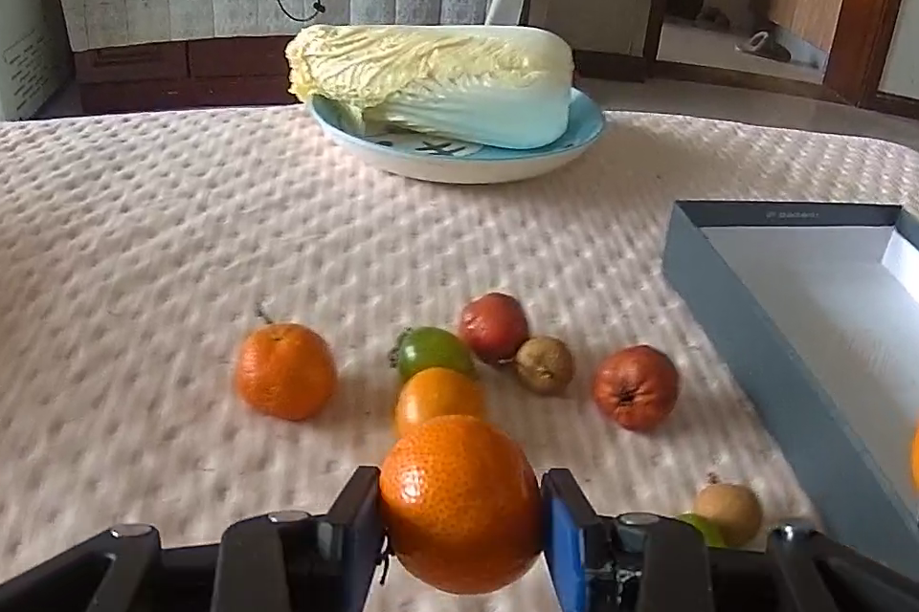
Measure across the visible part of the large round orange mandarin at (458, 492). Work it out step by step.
Actual size ≈ 3.6 cm
Edge pixels: (445, 416), (477, 593)
Apparent size = sqrt((477 - 445)^2 + (593 - 416)^2) = 180 px
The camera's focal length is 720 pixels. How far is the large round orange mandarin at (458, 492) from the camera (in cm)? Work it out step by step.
Depth = focal length * actual size / apparent size = 720 * 3.6 / 180 = 14.4 cm
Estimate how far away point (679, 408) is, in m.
0.29
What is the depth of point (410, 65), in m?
0.44
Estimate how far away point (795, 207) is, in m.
0.37
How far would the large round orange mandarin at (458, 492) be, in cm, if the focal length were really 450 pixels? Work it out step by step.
Depth = focal length * actual size / apparent size = 450 * 3.6 / 180 = 9.0 cm
